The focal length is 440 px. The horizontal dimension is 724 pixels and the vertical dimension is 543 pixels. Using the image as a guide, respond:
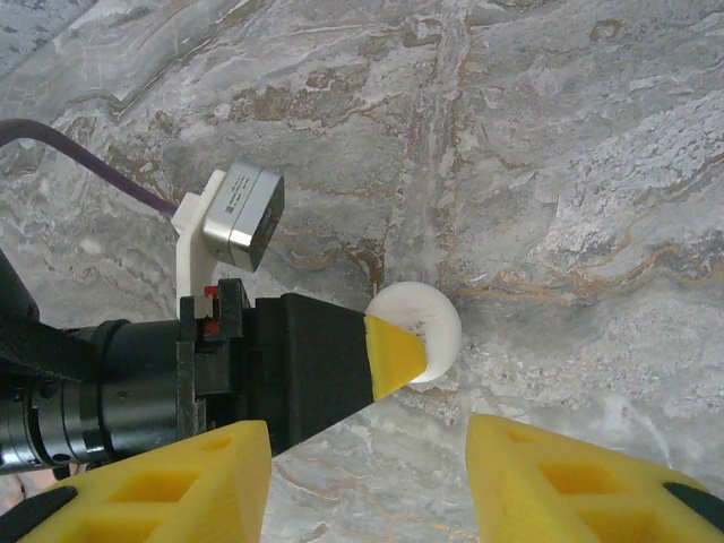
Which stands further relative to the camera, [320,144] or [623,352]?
[320,144]

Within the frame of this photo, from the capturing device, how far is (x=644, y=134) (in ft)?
0.709

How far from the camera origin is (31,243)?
1.505 feet

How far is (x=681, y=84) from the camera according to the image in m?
0.211

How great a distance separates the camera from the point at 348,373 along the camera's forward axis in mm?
174

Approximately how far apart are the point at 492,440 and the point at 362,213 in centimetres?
21.8

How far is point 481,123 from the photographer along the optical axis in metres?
0.254

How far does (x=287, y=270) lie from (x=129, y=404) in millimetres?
155

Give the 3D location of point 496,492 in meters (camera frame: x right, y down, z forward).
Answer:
(0.023, 0.038, 0.075)

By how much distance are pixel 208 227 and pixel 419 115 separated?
152 mm

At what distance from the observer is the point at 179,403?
5.85 inches

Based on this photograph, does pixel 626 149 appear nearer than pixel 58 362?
No

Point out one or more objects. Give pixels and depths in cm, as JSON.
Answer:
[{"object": "marble tabletop", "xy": [566, 170], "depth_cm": 23.1}]

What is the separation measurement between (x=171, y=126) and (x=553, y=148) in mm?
308

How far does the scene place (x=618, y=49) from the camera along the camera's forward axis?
0.225 meters

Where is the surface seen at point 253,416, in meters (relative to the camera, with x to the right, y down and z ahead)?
(-0.040, 0.052, 0.159)

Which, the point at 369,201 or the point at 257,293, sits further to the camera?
the point at 257,293

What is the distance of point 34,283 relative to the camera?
0.448 meters
